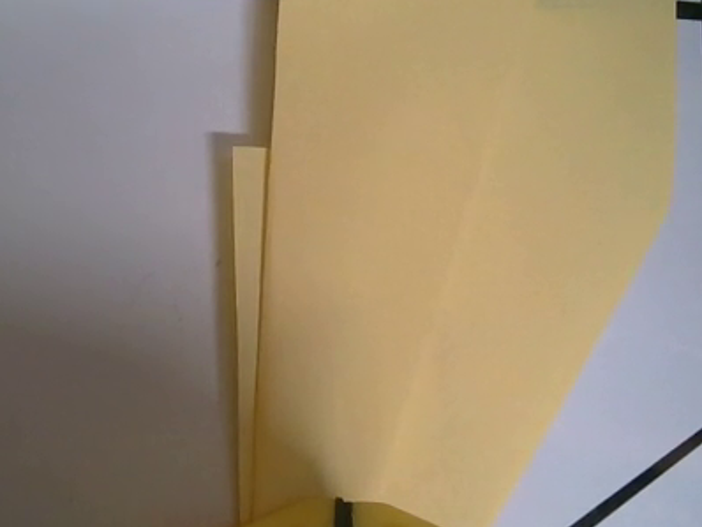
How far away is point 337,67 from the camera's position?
94mm

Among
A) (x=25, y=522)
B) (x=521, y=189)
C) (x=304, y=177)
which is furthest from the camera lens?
(x=521, y=189)

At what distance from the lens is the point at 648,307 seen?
152 mm

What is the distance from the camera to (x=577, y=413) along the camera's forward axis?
0.14 m

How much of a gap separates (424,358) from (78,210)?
0.185ft

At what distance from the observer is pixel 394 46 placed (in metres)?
0.10

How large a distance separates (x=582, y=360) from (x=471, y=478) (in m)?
0.04

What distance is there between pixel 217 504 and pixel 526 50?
8.9 centimetres

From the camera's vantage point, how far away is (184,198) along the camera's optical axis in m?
0.08

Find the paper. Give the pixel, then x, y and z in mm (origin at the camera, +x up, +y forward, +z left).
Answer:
[459,175], at (14, 111, -17)

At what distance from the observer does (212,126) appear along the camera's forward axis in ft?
0.27

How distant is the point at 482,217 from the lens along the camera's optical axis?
0.377ft

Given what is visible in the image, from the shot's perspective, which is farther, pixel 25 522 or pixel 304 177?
pixel 304 177

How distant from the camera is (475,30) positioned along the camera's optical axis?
11.2 centimetres

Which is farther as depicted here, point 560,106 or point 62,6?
point 560,106

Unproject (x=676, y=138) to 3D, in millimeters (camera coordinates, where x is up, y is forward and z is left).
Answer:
(28, 157, -72)

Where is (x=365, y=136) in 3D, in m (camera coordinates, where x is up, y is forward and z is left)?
(0.018, 0.098, -0.002)

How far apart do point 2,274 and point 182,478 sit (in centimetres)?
3.1
